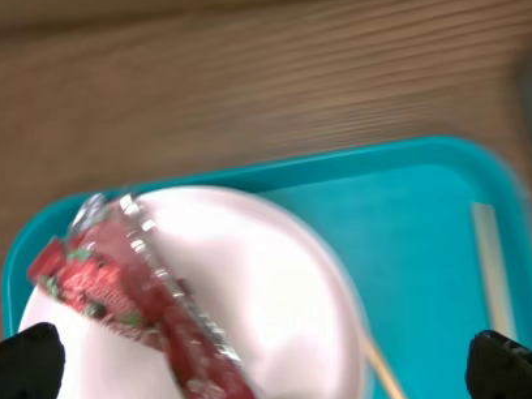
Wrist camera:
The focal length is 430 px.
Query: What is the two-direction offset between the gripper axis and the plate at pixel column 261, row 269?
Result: left: 0.1 in / down: 2.6 in
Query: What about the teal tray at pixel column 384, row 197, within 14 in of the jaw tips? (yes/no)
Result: yes
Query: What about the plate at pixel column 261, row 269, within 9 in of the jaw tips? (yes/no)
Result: yes
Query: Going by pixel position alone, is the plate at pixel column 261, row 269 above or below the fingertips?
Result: above
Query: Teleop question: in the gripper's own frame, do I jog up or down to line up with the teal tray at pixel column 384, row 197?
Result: down
